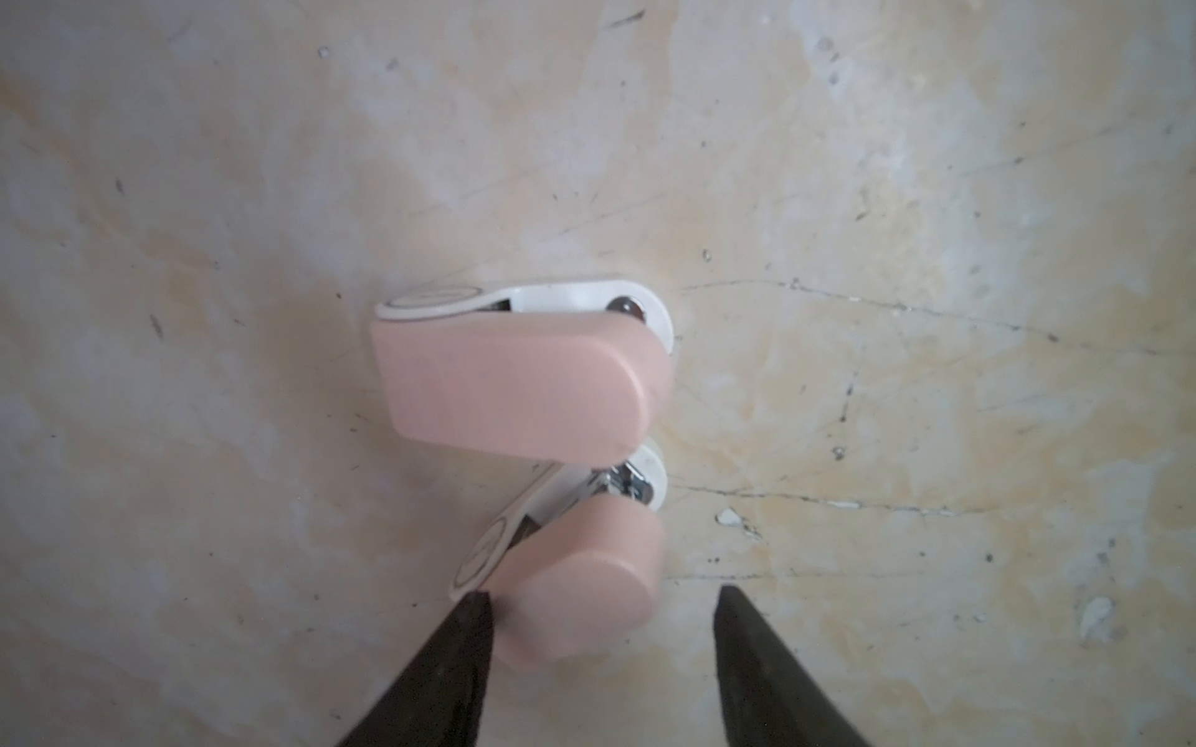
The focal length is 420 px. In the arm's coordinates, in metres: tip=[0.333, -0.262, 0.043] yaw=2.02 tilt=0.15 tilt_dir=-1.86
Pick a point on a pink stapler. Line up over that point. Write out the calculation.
Pink stapler: at (533, 369)
Spot straight below the gripper: (604, 612)
Error right in the picture ≈ -0.011 m
Error up in the picture ≈ 0.056 m
Picture right, in the arm's axes = (cos(yaw), sin(yaw)) = (cos(2.02), sin(2.02)) = (-0.434, 0.901)
Picture up, in the arm's axes = (-sin(yaw), cos(yaw)) = (-0.901, -0.434)
Move = error right * picture right + error up * picture up = -0.011 * (-0.434, 0.901) + 0.056 * (-0.901, -0.434) = (-0.046, -0.034) m
Goal = tip + move = (0.333, -0.262) + (-0.046, -0.034) = (0.287, -0.296) m
Distance to move = sqrt((-0.046)^2 + (-0.034)^2) = 0.057 m
Lined up to begin with (within 0.02 m)? 0.057 >= 0.02, so no
